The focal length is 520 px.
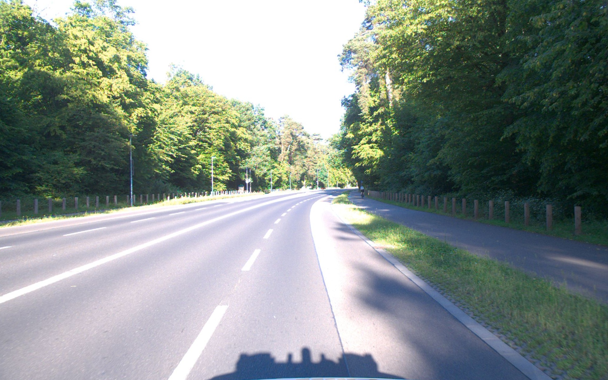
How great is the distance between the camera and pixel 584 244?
12.9 meters

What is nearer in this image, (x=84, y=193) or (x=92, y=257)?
(x=92, y=257)

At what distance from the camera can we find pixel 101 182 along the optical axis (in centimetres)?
3925

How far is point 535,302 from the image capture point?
6.63 m

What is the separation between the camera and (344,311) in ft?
21.2

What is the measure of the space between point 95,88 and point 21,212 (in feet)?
45.5

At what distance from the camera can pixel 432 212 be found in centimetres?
2882

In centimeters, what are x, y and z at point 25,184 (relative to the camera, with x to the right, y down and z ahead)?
(-1677, -30, 3121)

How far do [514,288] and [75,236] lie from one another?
1328 cm

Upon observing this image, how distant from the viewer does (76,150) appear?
130 feet

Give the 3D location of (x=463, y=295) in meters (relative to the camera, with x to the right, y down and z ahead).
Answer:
(2.34, 1.47, 7.51)

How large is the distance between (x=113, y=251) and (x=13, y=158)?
73.4 feet

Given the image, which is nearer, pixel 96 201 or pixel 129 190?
pixel 96 201

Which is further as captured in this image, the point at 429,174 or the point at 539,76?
the point at 429,174

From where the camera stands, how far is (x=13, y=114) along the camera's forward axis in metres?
30.3

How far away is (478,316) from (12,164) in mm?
30561

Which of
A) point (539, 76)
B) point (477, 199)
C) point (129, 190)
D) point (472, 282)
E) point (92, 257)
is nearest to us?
point (472, 282)

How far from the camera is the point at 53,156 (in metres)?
35.3

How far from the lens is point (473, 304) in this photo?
272 inches

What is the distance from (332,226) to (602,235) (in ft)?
31.9

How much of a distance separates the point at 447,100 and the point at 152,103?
28.4 m

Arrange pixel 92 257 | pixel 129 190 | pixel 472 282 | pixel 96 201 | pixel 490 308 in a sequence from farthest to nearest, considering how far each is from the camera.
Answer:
pixel 129 190 → pixel 96 201 → pixel 92 257 → pixel 472 282 → pixel 490 308

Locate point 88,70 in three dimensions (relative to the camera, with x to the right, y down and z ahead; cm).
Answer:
(-1548, -815, 3719)
